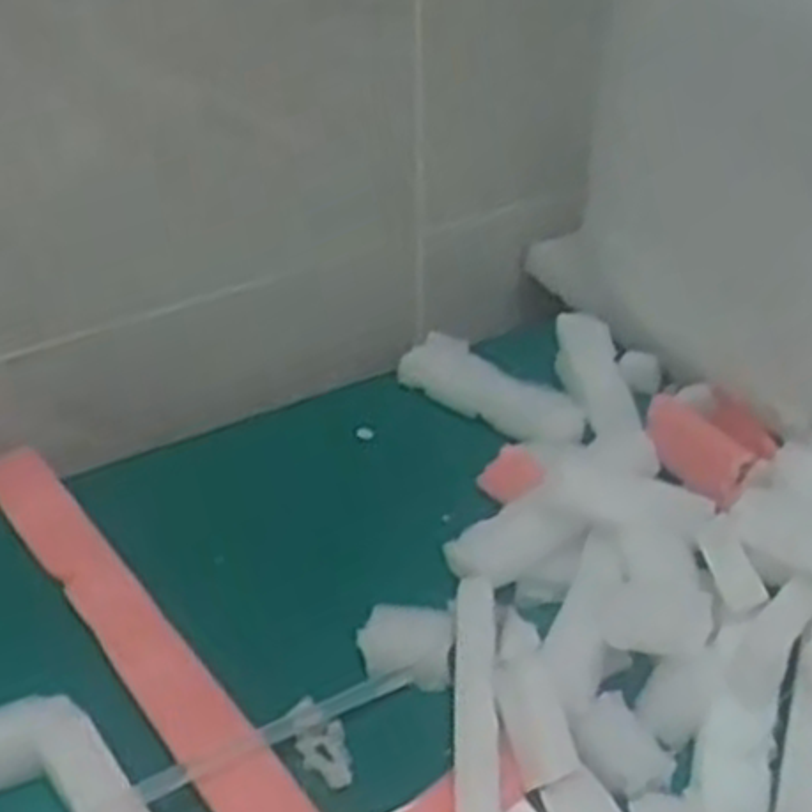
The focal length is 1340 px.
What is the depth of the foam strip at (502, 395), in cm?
73.1
